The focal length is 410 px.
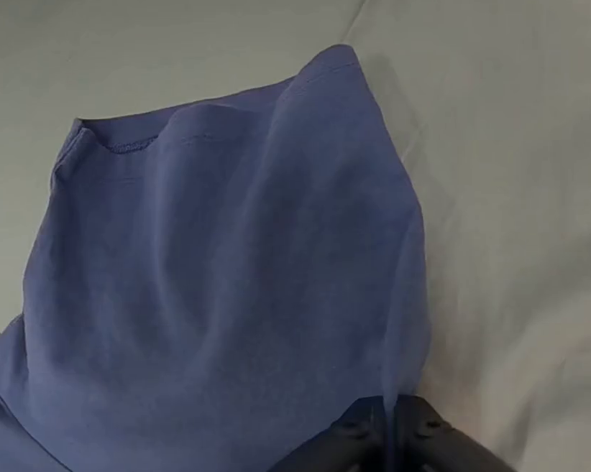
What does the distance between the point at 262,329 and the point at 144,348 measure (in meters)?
0.050

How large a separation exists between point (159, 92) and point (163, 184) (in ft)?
0.267

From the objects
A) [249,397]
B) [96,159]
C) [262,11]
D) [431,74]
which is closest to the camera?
[249,397]

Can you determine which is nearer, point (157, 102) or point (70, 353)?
point (70, 353)

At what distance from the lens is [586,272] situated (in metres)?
0.112

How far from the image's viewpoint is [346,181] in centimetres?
15.1

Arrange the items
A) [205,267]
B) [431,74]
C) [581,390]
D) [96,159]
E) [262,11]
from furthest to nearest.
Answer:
1. [262,11]
2. [96,159]
3. [431,74]
4. [205,267]
5. [581,390]

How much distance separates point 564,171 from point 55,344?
220 millimetres

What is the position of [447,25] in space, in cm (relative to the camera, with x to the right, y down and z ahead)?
(7.6, -11.4, 18.9)

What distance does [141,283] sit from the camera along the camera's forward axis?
0.530 ft

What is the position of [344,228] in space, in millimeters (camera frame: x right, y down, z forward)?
(17, -3, 144)

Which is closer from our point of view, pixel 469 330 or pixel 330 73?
pixel 469 330

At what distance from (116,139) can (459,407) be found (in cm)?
20.3

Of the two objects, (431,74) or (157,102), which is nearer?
(431,74)

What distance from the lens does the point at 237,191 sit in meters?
0.164

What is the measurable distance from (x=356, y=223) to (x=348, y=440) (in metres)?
0.079

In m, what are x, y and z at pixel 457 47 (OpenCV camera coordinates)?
(0.077, -0.096, 0.179)

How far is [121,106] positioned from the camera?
8.98 inches

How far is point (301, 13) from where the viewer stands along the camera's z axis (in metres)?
0.226

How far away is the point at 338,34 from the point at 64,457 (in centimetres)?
23.8

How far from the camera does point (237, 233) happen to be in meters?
0.153

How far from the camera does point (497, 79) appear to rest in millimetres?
162

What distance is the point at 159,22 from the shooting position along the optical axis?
27.2 centimetres
